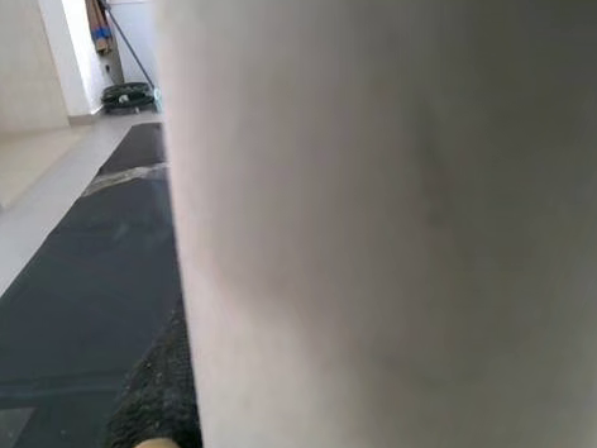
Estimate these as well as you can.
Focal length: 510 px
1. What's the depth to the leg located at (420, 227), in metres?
Around 0.049 metres.
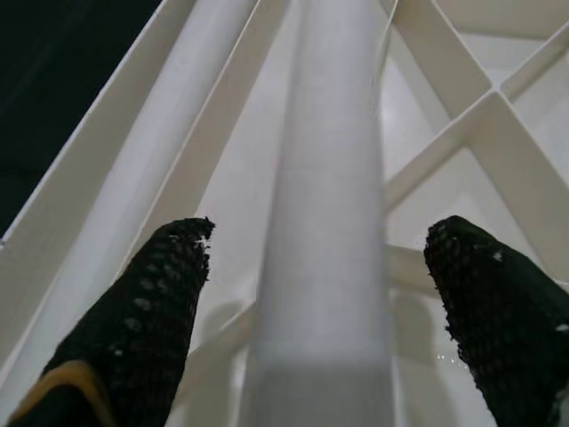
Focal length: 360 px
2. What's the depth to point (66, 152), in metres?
Around 0.138 metres.
